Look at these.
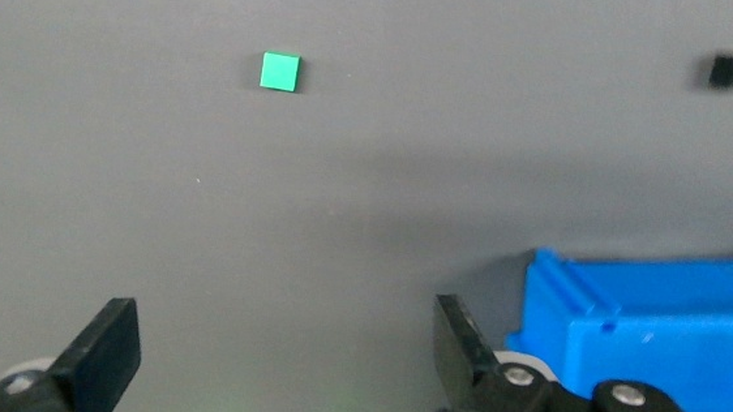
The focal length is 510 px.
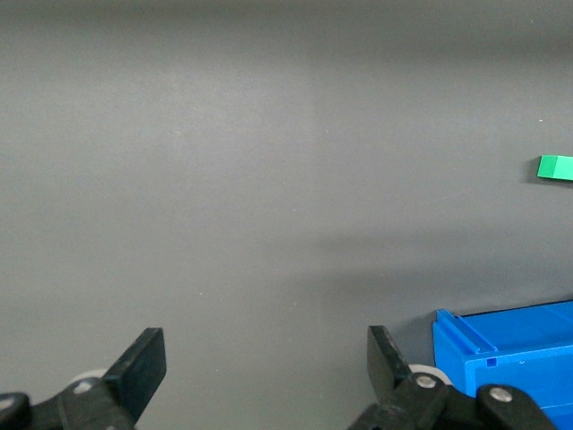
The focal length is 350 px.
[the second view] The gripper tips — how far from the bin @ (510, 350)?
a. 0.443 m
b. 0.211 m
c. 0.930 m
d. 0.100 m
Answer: a.
